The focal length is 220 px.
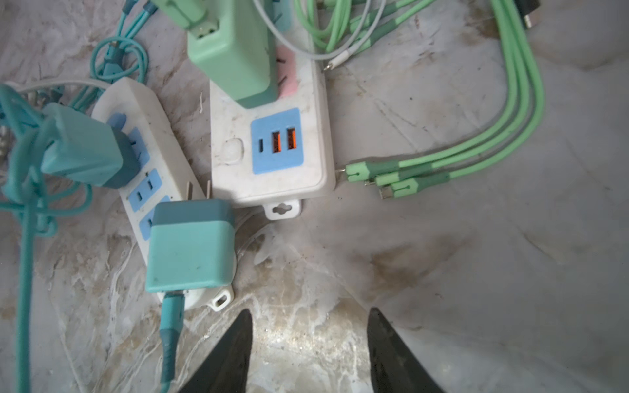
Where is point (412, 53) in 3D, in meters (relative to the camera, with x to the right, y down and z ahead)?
(0.067, -0.086, 0.143)

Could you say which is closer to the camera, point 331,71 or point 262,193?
point 262,193

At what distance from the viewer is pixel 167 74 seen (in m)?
0.214

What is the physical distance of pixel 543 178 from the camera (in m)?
0.115

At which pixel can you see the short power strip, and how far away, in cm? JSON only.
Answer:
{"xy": [115, 95], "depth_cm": 19.0}

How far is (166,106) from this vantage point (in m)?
0.210

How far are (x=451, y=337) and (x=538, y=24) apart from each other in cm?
16.9

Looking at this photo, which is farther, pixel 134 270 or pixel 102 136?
pixel 134 270

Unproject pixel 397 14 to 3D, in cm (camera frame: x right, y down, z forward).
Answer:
(6.0, -11.4, 14.8)

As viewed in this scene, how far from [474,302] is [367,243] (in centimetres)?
6.2

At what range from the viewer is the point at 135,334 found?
7.50 inches

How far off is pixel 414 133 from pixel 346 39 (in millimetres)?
80

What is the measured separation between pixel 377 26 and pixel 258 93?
98 mm

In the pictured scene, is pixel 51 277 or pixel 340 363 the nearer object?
pixel 340 363

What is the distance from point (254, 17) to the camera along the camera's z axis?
0.110 meters

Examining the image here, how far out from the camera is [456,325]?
0.395 ft

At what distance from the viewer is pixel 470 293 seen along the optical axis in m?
0.120

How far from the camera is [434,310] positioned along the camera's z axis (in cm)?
12.4
